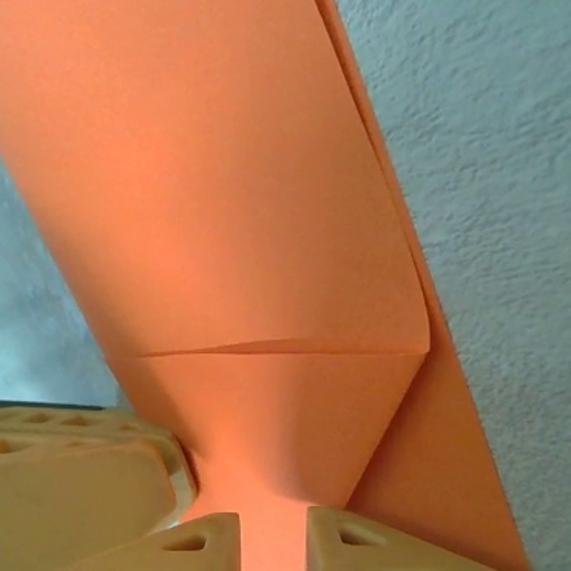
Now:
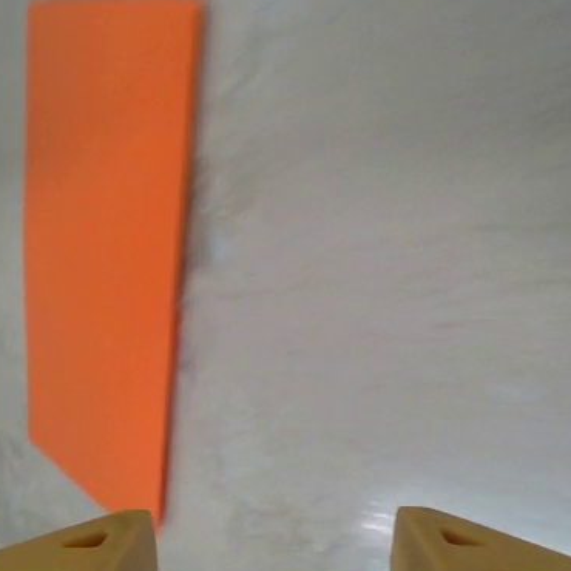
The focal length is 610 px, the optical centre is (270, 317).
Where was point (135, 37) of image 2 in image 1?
out of view
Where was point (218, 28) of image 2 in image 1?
out of view
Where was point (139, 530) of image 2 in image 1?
on the gripper
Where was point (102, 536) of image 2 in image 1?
on the gripper
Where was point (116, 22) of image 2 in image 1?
out of view
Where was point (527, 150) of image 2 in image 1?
out of view
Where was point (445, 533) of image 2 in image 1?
on the gripper
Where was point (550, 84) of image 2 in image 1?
out of view
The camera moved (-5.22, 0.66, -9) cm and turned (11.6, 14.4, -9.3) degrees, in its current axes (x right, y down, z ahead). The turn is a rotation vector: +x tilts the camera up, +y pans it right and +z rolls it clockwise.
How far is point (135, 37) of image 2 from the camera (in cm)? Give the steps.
In image 1: out of view, so can't triangulate
Depth ~ 20.6 cm
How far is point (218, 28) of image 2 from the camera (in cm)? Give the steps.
In image 1: out of view, so can't triangulate
Depth ~ 18.4 cm
